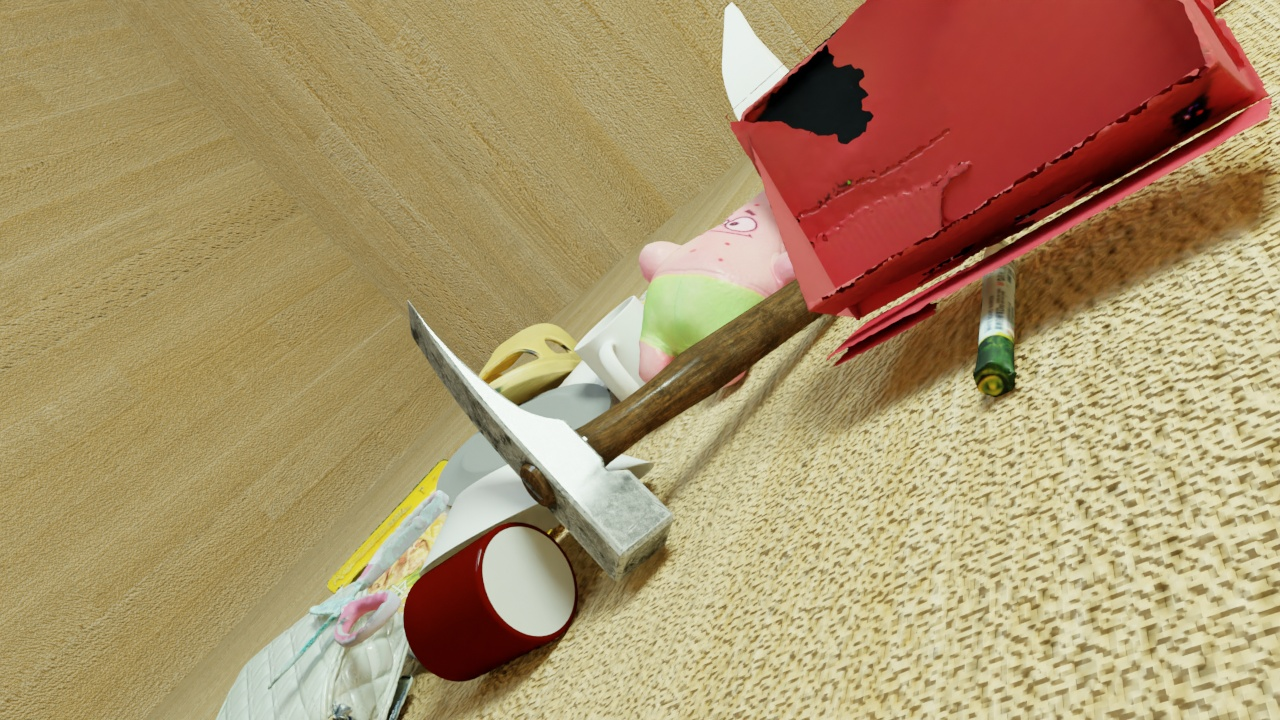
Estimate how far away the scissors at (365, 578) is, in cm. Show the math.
Opposite edges: (449, 502), (270, 682)
Real span across the line of sight ~ 17.3 cm
Apparent span = sqrt((449 - 270)**2 + (682 - 502)**2) = 254 px
Focal length ~ 920 px
Depth = focal length * real span / apparent span = 920 * 17.3 / 254 = 62.7 cm
